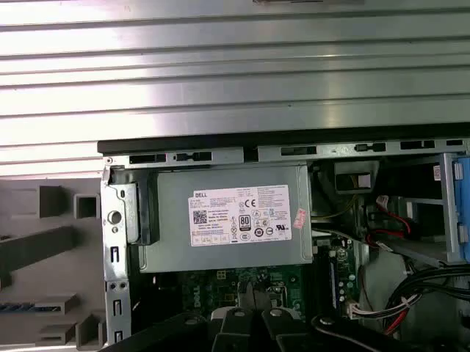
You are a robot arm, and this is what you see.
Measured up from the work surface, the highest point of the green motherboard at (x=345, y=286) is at 39 millimeters.
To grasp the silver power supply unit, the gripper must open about 77 millimeters.
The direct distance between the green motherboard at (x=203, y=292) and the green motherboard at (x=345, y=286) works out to 175 millimeters.
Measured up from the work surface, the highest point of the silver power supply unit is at 156 millimeters.
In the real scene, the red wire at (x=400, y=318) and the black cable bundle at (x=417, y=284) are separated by 42 millimeters, point to point.
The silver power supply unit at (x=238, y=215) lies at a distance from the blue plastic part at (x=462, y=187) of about 173 millimeters.
